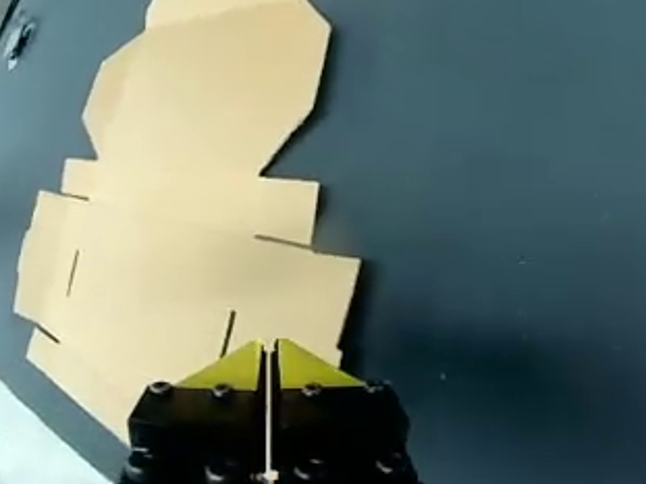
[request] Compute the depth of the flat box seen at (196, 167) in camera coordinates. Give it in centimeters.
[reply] Roughly 30.3 centimeters
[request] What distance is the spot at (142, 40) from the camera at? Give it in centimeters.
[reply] Roughly 36.9 centimeters
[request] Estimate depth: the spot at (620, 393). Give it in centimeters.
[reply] Roughly 16.5 centimeters
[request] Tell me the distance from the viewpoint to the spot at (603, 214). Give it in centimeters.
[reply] Roughly 18.2 centimeters
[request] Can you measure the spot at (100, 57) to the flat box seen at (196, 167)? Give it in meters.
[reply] Roughly 0.236 meters
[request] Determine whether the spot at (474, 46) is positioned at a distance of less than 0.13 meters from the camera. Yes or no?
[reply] No
